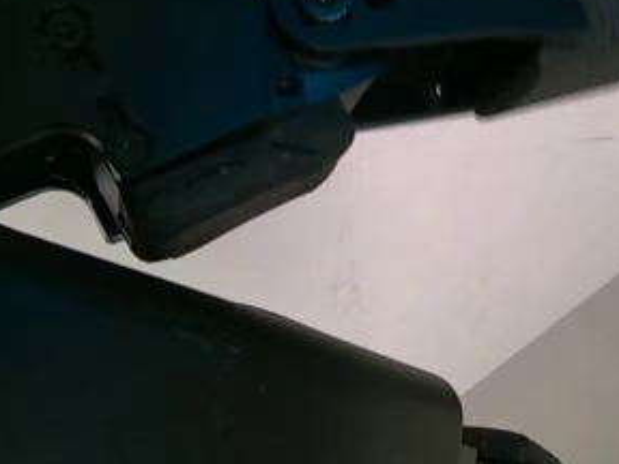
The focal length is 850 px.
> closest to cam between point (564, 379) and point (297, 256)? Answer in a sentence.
Looking at point (564, 379) and point (297, 256), the camera sits closer to point (297, 256).
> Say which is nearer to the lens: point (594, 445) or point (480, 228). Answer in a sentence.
Looking at point (594, 445) and point (480, 228), what sits nearer the lens is point (480, 228).
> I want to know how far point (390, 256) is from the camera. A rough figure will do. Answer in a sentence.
From the lens, point (390, 256) is about 546mm away.
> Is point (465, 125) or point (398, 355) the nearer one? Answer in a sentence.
Depth-wise, of point (465, 125) and point (398, 355), the nearer is point (465, 125).
